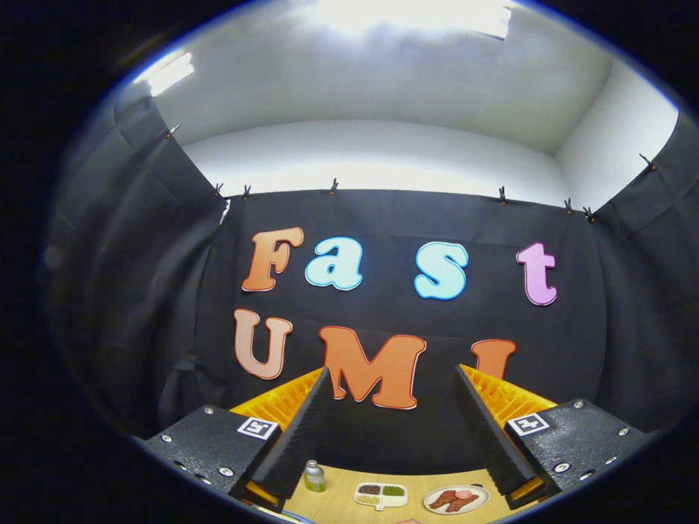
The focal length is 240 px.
lens-to-spot at (x=253, y=215) distance	114.6 cm
camera depth of the spot at (x=582, y=321)	54.2 cm
distance camera to the spot at (x=241, y=287)	98.2 cm
